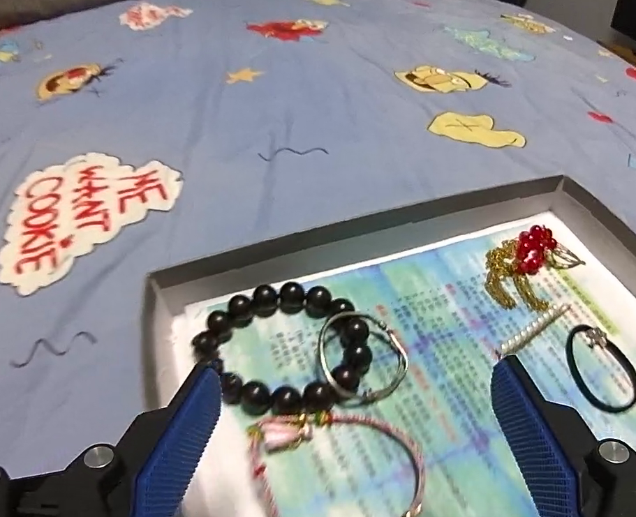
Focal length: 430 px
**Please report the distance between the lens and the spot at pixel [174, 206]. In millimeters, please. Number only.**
299

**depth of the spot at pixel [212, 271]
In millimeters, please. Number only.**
229

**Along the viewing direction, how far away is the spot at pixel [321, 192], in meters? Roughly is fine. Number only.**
0.31

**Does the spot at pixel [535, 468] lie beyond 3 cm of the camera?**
yes

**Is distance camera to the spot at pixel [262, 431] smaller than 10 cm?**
no

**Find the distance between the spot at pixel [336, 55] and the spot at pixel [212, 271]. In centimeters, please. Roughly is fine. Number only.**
42

